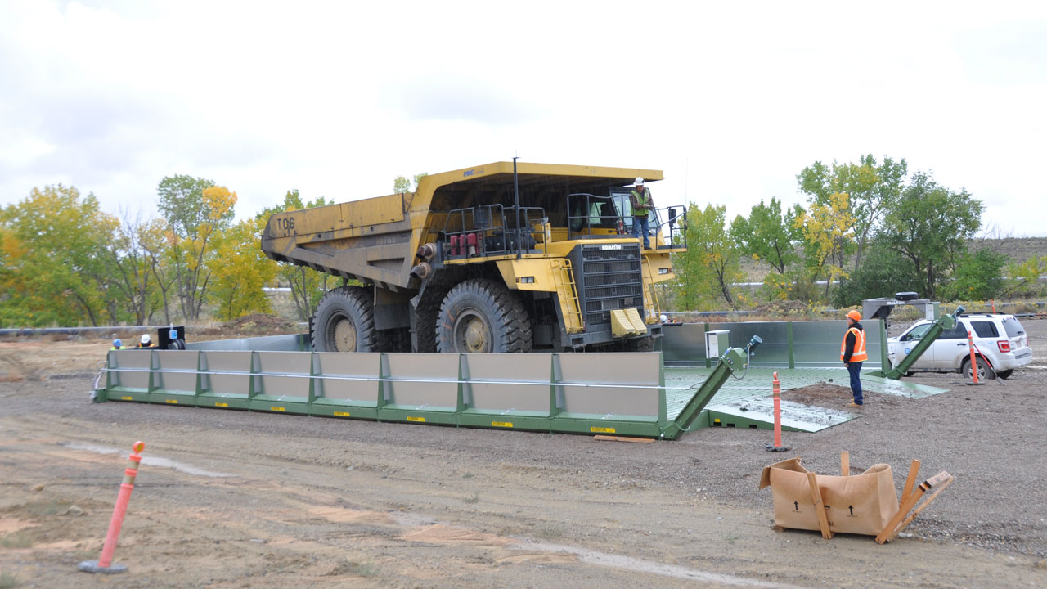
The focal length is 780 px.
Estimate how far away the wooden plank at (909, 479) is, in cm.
617.2
